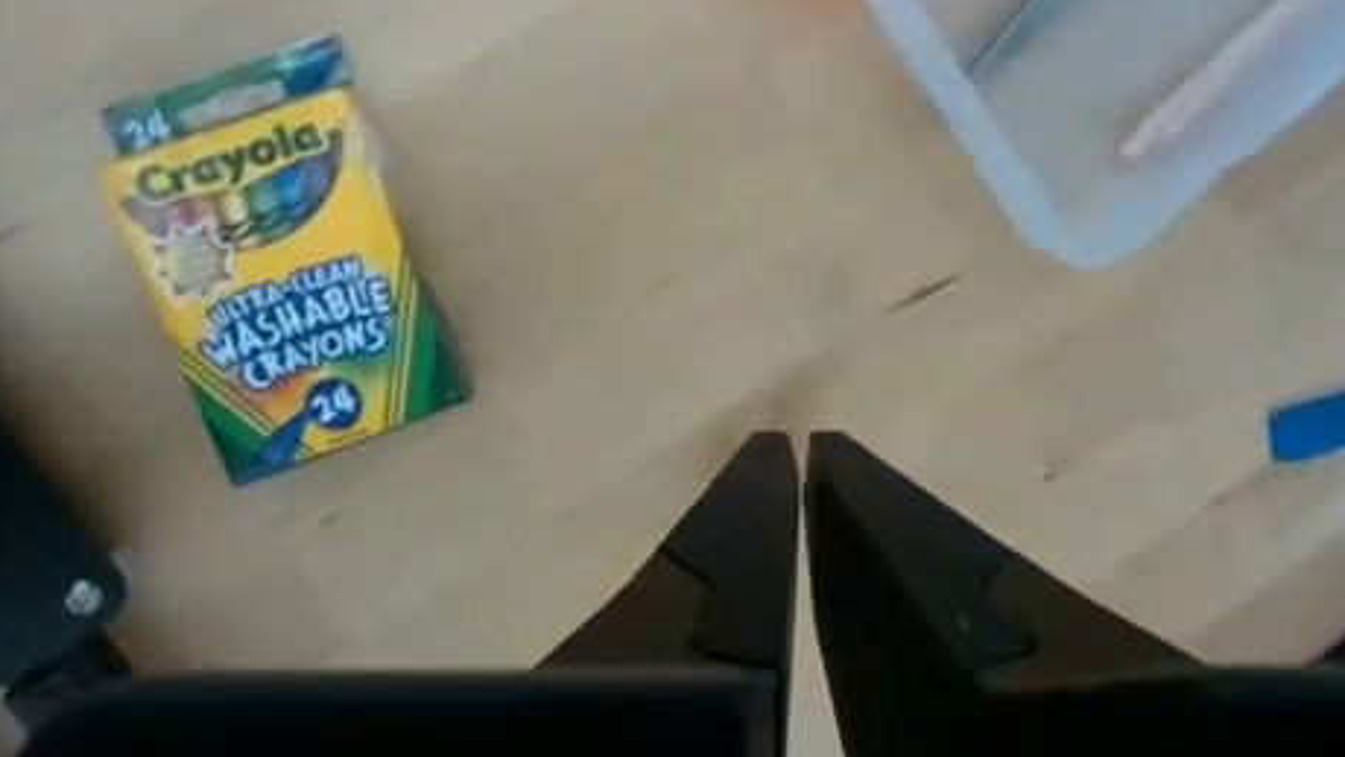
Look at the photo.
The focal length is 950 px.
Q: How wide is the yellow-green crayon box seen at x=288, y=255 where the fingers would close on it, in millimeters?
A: About 68 mm
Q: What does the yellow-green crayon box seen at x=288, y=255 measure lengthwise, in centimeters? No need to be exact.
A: About 12 cm
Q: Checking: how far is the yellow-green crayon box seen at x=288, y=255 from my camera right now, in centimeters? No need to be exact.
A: About 26 cm
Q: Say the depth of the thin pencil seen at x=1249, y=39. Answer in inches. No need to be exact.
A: About 13 in
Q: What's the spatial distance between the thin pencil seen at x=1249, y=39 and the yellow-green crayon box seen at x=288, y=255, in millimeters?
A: About 332 mm
